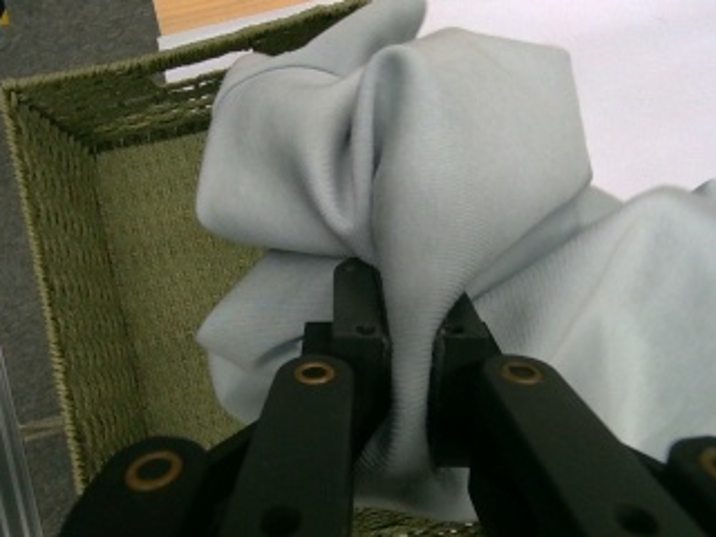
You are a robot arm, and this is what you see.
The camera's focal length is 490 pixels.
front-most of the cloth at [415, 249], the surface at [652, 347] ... the cloth at [415, 249]
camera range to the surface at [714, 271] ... 154 mm
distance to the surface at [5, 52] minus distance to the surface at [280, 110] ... 978 mm
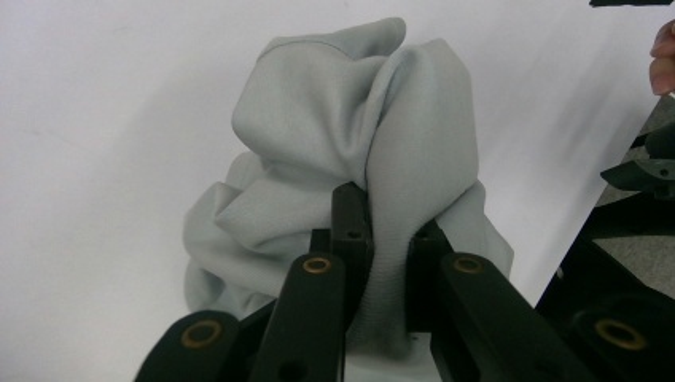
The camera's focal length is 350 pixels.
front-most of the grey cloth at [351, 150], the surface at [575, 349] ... the surface at [575, 349]
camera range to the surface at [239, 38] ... 283 mm
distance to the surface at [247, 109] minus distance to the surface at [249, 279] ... -26 mm
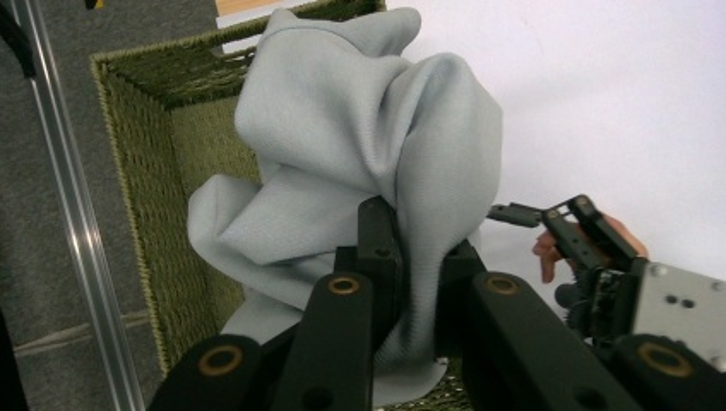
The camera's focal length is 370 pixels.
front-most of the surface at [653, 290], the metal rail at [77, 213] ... the surface at [653, 290]
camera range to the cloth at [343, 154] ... 108 mm
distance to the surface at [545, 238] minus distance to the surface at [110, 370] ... -807 mm
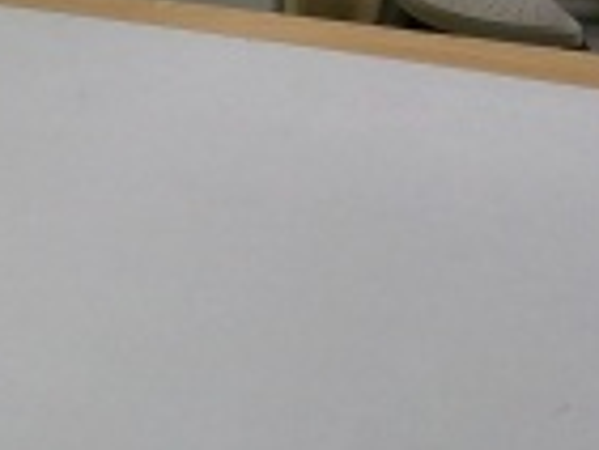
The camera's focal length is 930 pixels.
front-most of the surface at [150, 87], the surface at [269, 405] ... the surface at [269, 405]
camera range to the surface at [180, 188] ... 366 mm
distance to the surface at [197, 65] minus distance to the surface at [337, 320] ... 171 mm
